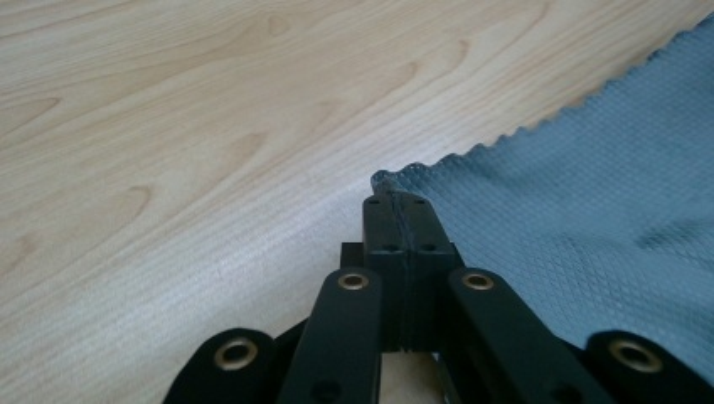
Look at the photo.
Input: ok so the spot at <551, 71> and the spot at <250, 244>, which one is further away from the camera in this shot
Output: spot at <551, 71>
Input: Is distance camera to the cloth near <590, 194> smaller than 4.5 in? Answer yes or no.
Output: no
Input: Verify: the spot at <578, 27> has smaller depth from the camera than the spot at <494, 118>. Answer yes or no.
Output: no
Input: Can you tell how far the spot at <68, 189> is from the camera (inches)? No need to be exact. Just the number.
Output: 6
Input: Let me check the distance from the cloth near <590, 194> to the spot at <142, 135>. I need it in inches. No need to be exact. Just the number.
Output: 7
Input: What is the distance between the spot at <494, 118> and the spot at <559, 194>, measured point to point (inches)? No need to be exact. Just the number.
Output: 2
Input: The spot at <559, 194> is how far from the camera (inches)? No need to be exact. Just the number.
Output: 6
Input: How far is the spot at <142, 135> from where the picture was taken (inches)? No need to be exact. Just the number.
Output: 6
